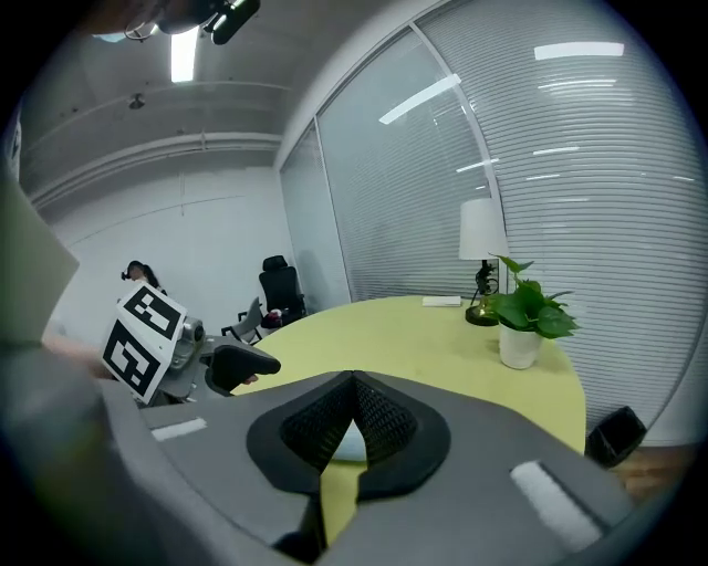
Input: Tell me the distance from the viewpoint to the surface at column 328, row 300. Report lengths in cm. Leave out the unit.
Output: 178
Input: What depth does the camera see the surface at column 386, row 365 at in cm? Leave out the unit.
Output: 38
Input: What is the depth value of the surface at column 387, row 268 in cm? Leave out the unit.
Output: 105
